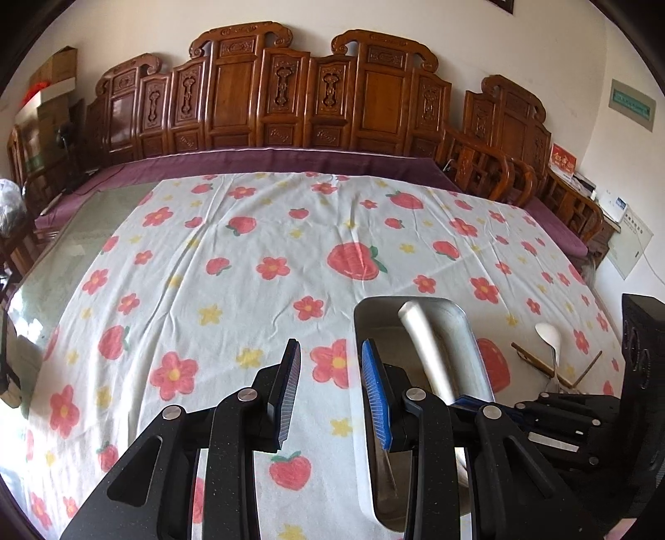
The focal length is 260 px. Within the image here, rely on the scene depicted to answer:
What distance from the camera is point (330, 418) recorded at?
8.22 inches

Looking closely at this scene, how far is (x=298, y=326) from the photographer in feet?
0.903

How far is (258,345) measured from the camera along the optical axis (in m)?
0.253

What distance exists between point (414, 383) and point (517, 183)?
3.059ft

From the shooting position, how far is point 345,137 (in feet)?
3.451

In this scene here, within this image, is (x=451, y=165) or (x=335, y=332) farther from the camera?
(x=451, y=165)

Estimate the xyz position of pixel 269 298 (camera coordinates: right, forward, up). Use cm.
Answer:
(-7.5, 29.7, -1.8)

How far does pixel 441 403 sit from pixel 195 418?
0.271 feet

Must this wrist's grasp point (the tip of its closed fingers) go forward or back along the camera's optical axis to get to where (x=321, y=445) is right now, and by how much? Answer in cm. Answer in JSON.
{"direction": "forward", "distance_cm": 5.9}

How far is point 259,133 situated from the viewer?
1.011m

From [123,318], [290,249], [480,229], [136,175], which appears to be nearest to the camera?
[123,318]

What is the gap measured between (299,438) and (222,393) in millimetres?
83

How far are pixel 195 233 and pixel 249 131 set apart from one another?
0.903 meters

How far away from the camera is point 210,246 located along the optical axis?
0.352 m

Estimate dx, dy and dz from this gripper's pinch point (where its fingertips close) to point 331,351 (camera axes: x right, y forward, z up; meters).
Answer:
(0.000, 0.127, -0.036)

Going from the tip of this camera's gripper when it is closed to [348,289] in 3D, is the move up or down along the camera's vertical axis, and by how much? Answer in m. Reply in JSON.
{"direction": "up", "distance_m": 0.026}

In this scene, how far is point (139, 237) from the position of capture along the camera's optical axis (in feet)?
1.162

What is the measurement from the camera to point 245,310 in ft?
0.922

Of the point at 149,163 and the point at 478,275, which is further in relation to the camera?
the point at 149,163

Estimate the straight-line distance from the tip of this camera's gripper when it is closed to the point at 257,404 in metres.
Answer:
0.059

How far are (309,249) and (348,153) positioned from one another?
850 millimetres

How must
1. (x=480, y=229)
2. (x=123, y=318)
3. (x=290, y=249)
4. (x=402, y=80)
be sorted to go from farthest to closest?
(x=402, y=80) > (x=480, y=229) > (x=290, y=249) > (x=123, y=318)

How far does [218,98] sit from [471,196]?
1153 mm

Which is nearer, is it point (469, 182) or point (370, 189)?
point (370, 189)

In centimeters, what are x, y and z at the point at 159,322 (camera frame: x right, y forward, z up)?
(-20.5, 25.1, -4.8)

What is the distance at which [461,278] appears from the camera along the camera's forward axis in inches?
14.19

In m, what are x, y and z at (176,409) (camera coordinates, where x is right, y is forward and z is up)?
(-0.054, 0.069, -0.044)
